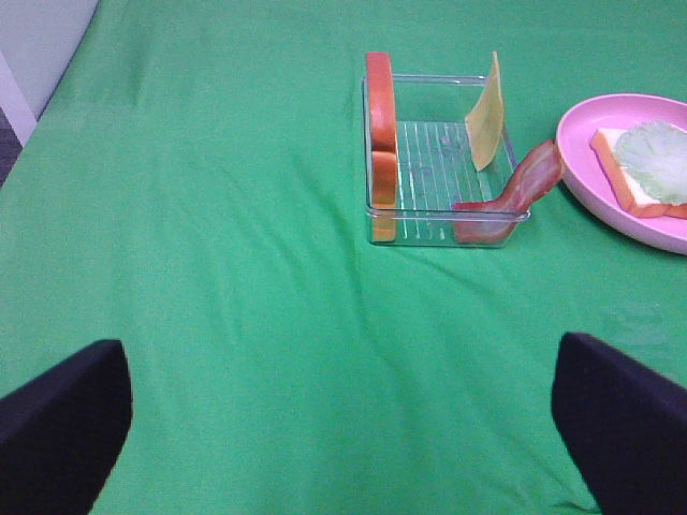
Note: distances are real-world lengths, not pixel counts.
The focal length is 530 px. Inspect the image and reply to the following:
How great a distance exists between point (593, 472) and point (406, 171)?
427mm

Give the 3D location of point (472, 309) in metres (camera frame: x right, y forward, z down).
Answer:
(0.104, 0.420, 0.060)

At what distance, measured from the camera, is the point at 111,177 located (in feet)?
1.63

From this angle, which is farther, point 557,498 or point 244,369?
point 244,369

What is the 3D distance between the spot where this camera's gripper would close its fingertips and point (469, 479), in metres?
0.26

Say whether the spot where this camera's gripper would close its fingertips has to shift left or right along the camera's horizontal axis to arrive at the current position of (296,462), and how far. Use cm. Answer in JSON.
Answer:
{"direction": "left", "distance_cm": 2.8}

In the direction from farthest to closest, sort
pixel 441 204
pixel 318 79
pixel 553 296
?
pixel 318 79 > pixel 441 204 > pixel 553 296

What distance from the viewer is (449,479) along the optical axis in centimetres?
33.7

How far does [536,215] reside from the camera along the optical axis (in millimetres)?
489

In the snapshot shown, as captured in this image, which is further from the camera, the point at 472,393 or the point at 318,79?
the point at 318,79

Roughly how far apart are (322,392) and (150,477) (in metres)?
0.12

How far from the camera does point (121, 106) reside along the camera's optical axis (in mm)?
566

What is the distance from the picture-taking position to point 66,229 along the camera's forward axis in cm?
45.5

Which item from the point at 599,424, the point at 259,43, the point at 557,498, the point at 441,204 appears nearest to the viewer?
the point at 599,424

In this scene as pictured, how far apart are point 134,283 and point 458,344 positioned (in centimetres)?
25.7

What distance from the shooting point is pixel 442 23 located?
70.9 centimetres

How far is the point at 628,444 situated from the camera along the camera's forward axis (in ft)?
0.31

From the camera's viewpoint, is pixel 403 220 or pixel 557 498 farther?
pixel 403 220

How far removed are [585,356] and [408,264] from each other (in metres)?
0.34

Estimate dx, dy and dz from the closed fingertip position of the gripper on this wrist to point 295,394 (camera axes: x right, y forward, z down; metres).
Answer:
(-0.032, 0.247, 0.079)

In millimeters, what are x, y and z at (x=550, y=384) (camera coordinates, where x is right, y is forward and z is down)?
(149, 381, 108)

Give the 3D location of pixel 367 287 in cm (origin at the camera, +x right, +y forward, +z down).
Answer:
(2.1, 42.9, 4.3)

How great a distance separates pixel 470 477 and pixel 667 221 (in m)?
0.30

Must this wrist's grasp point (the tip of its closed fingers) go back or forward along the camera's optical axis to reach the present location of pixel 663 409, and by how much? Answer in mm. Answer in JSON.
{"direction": "back", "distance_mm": 35}

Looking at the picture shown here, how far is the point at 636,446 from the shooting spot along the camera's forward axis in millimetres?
93

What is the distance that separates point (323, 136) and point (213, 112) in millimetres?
123

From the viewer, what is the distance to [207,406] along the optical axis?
36.0 centimetres
